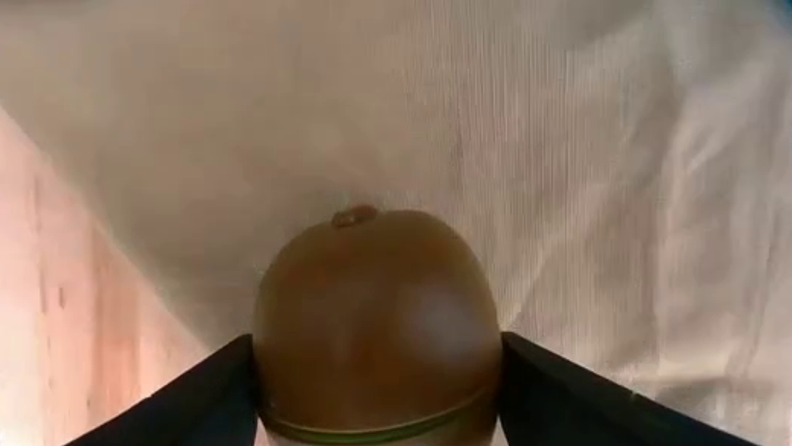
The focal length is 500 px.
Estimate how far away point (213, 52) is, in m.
0.105
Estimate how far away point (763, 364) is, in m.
0.112
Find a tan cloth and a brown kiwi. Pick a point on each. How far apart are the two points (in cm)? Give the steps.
Tan cloth: pixel (588, 122), depth ~ 9.7 cm
Brown kiwi: pixel (378, 340), depth ~ 8.5 cm
Difference across the image ~ 5.9 cm
Depth difference = 9.7 - 8.5 = 1.2 cm
Straight-line distance = sqrt(difference across the image**2 + depth difference**2) = sqrt(5.9**2 + 1.2**2) = 6.0 cm
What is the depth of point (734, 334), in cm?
11.0
